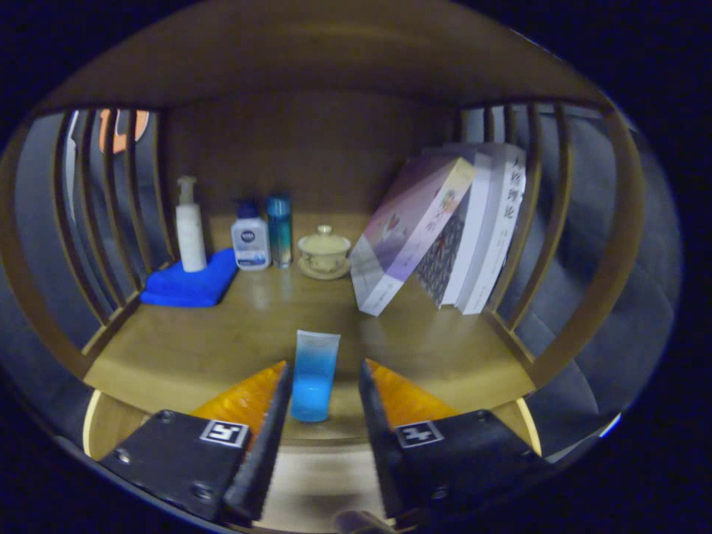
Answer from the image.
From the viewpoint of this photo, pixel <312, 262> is 44 centimeters away.
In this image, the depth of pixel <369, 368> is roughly 13 centimeters.
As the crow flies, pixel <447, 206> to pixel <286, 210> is 30 centimeters.
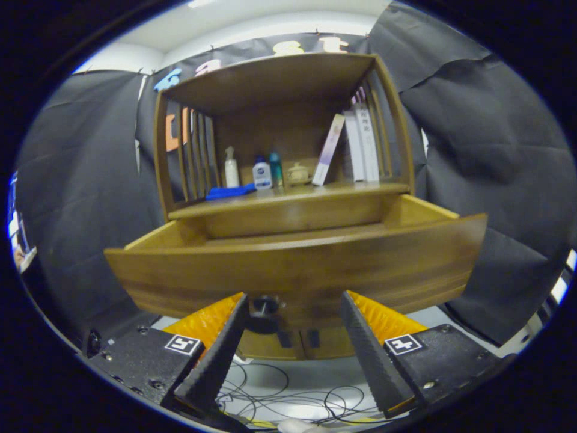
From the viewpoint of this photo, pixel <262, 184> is 59 centimeters away.
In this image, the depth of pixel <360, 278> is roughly 16 centimeters.
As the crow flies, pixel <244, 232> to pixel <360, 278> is 33 centimeters.
